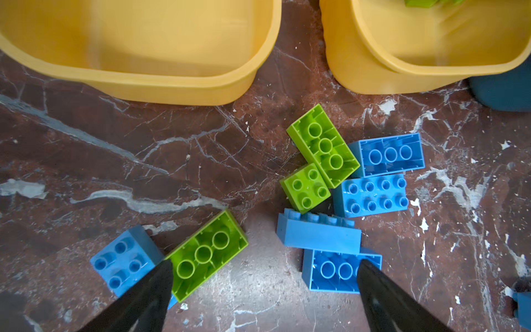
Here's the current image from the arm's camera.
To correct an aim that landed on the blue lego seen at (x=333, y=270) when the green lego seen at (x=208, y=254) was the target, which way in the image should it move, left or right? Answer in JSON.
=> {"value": "left"}
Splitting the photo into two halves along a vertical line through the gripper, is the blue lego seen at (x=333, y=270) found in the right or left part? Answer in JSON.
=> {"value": "right"}
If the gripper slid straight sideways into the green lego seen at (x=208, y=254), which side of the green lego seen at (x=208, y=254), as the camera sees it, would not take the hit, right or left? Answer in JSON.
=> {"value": "left"}
